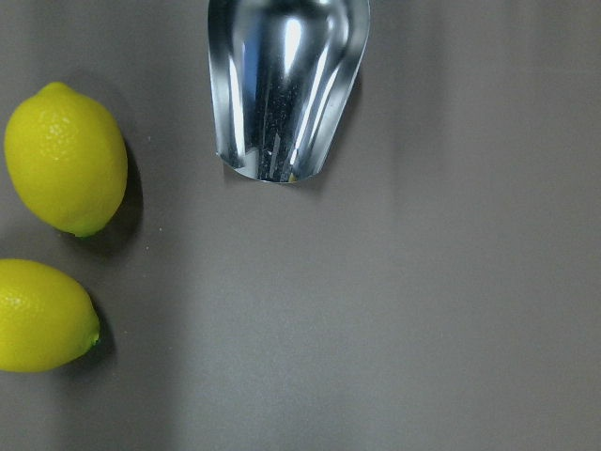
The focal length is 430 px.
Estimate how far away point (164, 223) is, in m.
0.309
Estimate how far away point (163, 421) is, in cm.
32.6
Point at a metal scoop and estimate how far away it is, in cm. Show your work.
Pixel: (282, 85)
Edges: (211, 91), (351, 91)
Apparent size = 351 - 211 = 140 px
Real size ≈ 9.0 cm
Distance = focal length · real size / apparent size = 430 · 9.0 / 140 = 27.6 cm
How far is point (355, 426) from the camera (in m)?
0.332
